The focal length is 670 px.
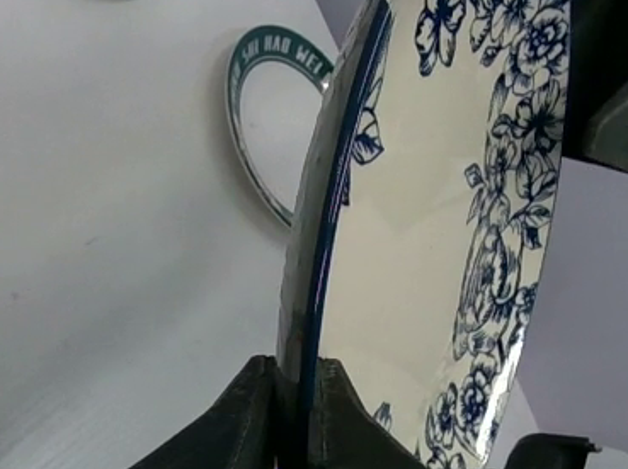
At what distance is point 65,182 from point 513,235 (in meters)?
0.268

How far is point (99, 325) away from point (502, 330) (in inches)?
9.35

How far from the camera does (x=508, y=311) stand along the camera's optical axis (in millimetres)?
277

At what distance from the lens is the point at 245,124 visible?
1.808 ft

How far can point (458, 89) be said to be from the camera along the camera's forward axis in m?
0.208

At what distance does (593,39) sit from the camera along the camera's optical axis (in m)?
0.278

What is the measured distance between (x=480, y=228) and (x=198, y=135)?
1.003 feet

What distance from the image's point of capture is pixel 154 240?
444mm

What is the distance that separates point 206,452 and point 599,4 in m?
0.264

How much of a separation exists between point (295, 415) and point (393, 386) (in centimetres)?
11.2

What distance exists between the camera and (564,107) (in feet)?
0.836

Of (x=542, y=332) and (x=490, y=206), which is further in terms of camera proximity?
(x=542, y=332)

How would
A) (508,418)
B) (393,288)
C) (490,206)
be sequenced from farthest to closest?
1. (508,418)
2. (490,206)
3. (393,288)

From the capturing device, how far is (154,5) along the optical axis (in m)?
0.505

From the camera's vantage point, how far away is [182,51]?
0.516 metres

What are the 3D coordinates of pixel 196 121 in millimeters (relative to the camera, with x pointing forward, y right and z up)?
(508, -87, 84)

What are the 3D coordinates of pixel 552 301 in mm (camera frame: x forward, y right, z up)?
(770, 279, -79)

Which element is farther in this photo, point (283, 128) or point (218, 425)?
point (283, 128)

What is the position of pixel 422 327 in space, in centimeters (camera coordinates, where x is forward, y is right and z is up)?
(23.2, 3.8, -3.3)

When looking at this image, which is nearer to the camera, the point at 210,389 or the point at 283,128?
the point at 210,389

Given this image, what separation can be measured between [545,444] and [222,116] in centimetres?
37.1

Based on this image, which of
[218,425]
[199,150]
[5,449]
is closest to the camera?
[218,425]

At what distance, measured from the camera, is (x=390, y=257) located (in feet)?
0.686
